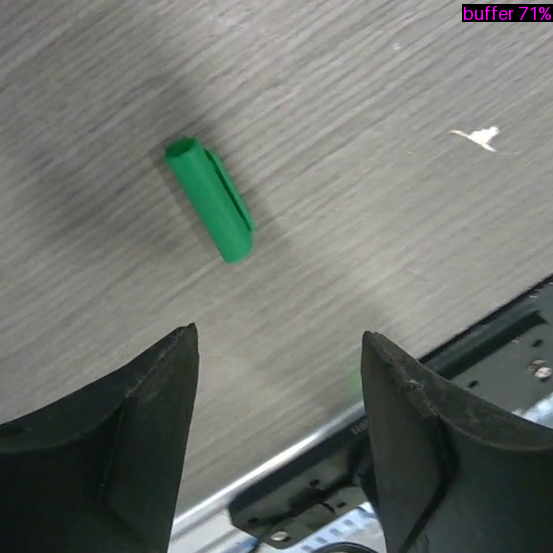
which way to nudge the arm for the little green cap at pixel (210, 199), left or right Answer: Left.
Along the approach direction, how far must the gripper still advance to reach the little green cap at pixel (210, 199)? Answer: 3.4 cm.
